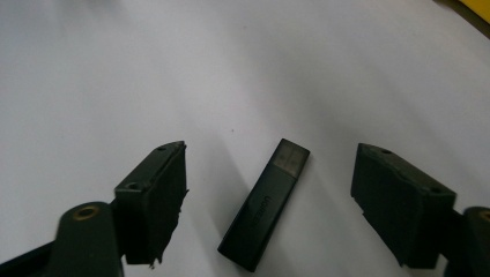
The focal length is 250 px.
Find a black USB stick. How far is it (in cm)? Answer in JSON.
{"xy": [244, 244], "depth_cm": 10.9}
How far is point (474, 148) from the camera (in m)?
0.125
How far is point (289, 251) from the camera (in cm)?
11.5
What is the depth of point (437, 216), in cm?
6.2
